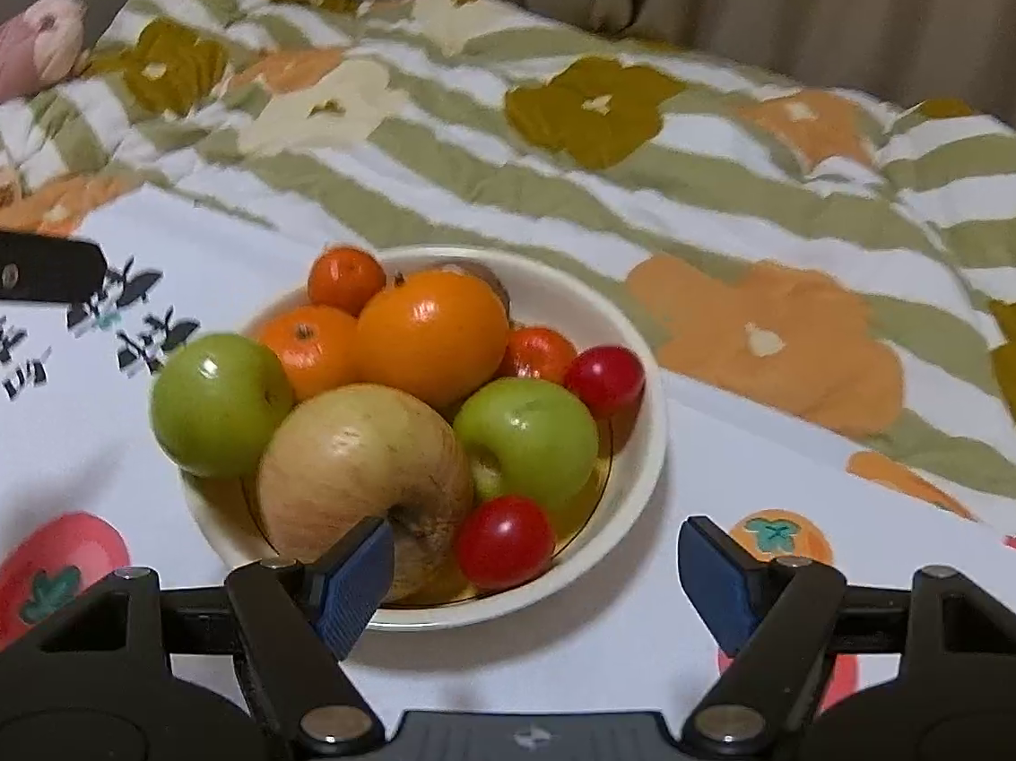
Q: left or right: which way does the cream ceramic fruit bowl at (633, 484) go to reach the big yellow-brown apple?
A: left
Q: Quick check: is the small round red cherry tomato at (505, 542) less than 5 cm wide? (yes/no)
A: yes
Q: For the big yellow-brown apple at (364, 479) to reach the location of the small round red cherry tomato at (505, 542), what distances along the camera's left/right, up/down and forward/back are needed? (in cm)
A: 4.0 cm right / 2.2 cm down / 1.7 cm forward
